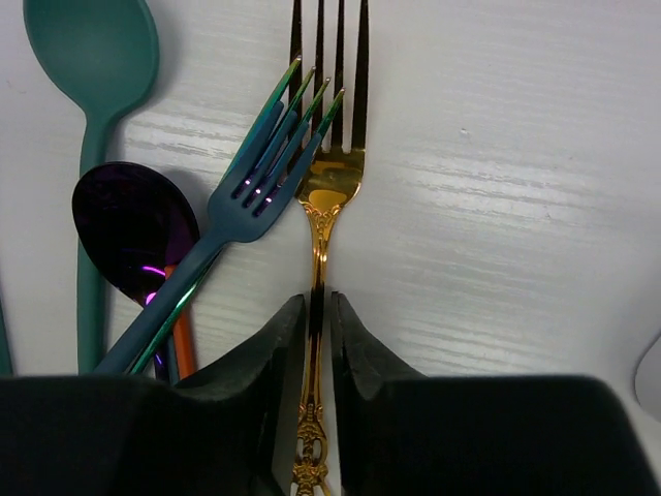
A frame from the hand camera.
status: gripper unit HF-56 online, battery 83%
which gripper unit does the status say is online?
The gripper unit online is HF-56.
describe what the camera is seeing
Black gripper fingers are over a gold fork on a white wood-grain surface, with other colourful forks and spoons lying to the left.
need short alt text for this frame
Gripper over colourful cutlery on white surface
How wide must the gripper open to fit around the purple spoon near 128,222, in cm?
roughly 4.1 centimetres
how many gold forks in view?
Just one
